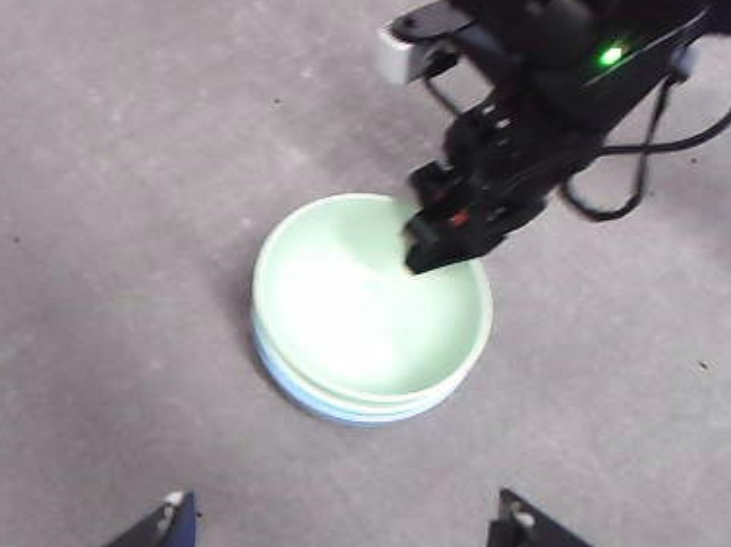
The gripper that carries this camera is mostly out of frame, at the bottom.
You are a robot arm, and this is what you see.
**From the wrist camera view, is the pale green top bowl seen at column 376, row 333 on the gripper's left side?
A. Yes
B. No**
B

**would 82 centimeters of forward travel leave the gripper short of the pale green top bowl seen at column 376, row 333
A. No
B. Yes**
A

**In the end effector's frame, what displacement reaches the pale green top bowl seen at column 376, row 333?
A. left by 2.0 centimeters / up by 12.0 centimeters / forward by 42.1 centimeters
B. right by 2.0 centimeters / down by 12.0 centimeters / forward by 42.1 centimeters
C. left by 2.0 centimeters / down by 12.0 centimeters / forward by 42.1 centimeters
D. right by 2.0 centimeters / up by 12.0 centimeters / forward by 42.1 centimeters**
B

